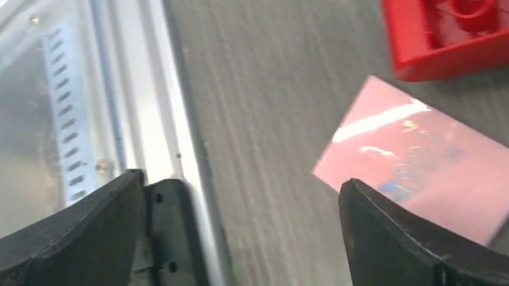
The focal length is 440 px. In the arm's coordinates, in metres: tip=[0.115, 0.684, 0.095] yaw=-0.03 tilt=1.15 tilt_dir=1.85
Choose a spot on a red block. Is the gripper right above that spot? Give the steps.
Red block: pixel (487, 8)
Spot straight below the gripper: (326, 194)
Gap right in the image ~ 0.077 m
Gap up in the image ~ 0.054 m
Image right, in the arm's axes = (cos(yaw), sin(yaw)) = (cos(-0.03), sin(-0.03)) = (1.000, -0.030)
Image up, in the arm's axes = (-sin(yaw), cos(yaw)) = (0.030, 1.000)
Move = gap right * image right + gap up * image up = 0.077 * (1.000, -0.030) + 0.054 * (0.030, 1.000) = (0.079, 0.052) m
Goal = tip + move = (0.115, 0.684) + (0.079, 0.052) = (0.194, 0.736) m
Length of the move = sqrt(0.079**2 + 0.052**2) = 0.095 m
Lined up (within 0.02 m)? 0.095 >= 0.02, so no
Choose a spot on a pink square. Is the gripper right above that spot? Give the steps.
Pink square: pixel (447, 172)
Spot straight below the gripper: (326, 194)
Gap right in the image ~ 0.057 m
Gap up in the image ~ 0.007 m
Image right, in the arm's axes = (cos(yaw), sin(yaw)) = (cos(-0.03), sin(-0.03)) = (1.000, -0.030)
Image up, in the arm's axes = (-sin(yaw), cos(yaw)) = (0.030, 1.000)
Move = gap right * image right + gap up * image up = 0.057 * (1.000, -0.030) + 0.007 * (0.030, 1.000) = (0.057, 0.005) m
Goal = tip + move = (0.115, 0.684) + (0.057, 0.005) = (0.172, 0.689) m
Length of the move = sqrt(0.057**2 + 0.005**2) = 0.057 m
Lined up (within 0.02 m)? 0.057 >= 0.02, so no
